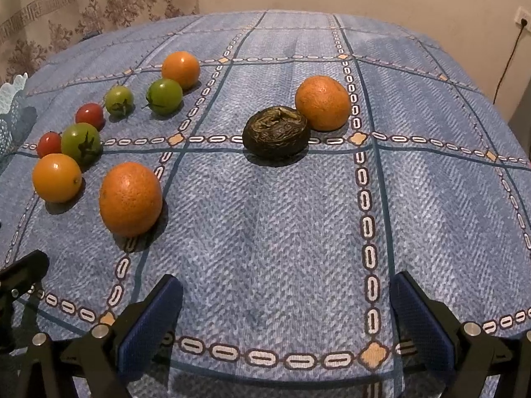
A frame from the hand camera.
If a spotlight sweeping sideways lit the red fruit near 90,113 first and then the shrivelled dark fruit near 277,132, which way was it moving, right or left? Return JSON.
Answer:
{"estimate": "right"}
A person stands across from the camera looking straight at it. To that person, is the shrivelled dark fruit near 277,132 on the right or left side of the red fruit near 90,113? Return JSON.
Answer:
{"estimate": "left"}
